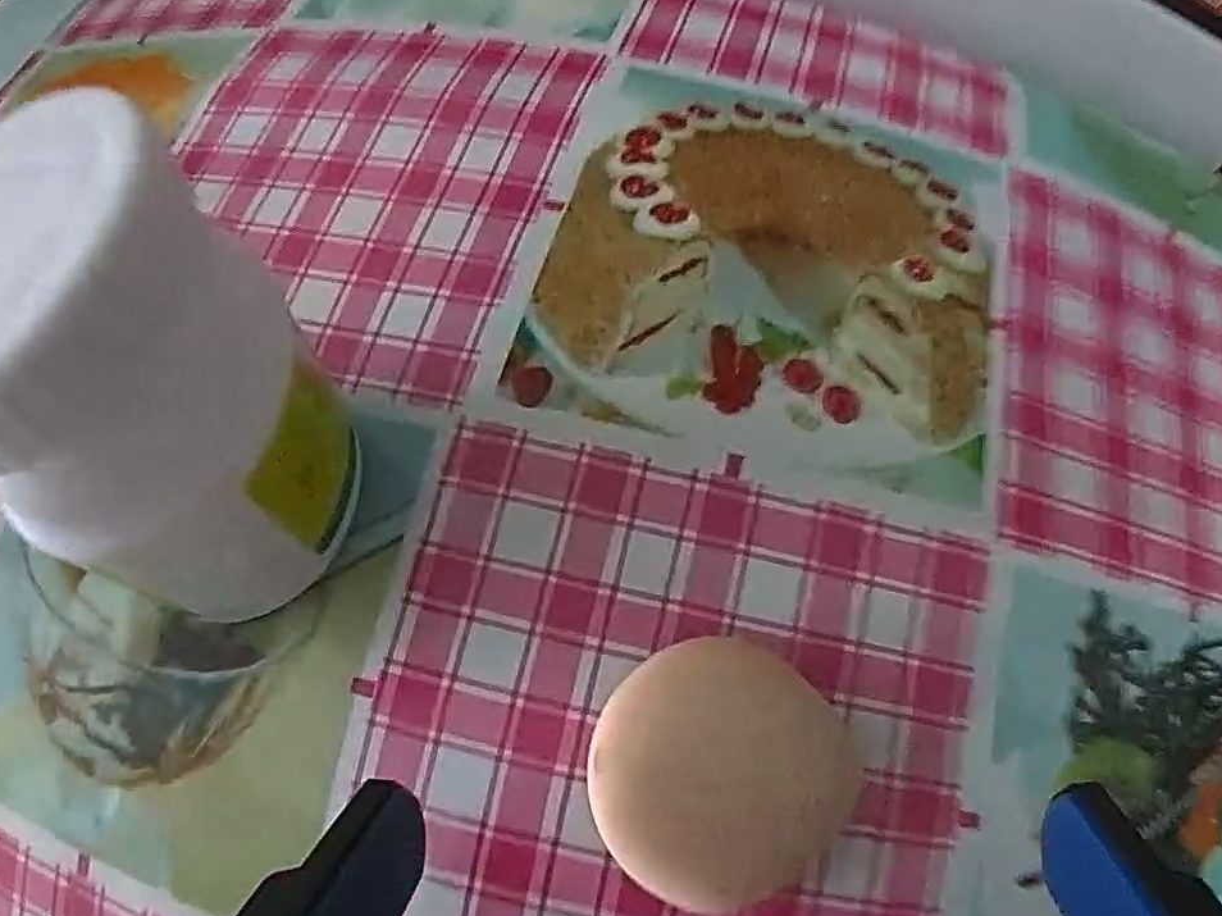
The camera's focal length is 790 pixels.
How far are the white jar located at (x=158, y=364) and the beige ball located at (x=720, y=764) from each other?
[A] 4.3 in
[B] 8.9 in
A
What's the beige ball's width?
[A] 1.0 in
[B] 1.9 in
B
please estimate depth for the beige ball
[A] 7.7 in
[B] 5.4 in
[C] 3.8 in
[D] 11.0 in
B
